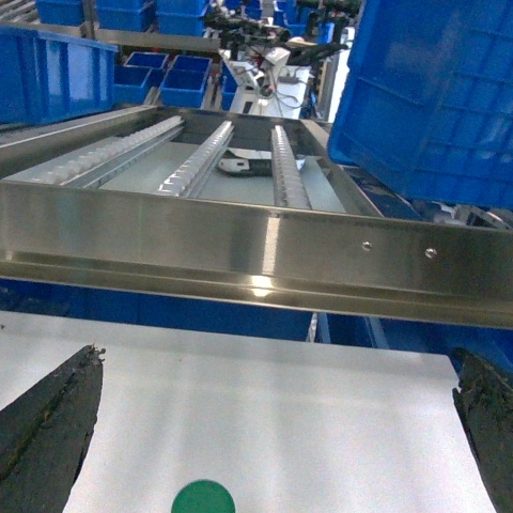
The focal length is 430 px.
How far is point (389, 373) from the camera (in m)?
0.458
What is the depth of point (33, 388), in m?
0.082
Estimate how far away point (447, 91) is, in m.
0.382
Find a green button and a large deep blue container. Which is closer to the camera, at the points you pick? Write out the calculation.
Green button: at (204, 496), depth: about 25.7 cm
Large deep blue container: at (8, 64), depth: about 79.6 cm
Depths: 25.7 < 79.6
Closer: green button
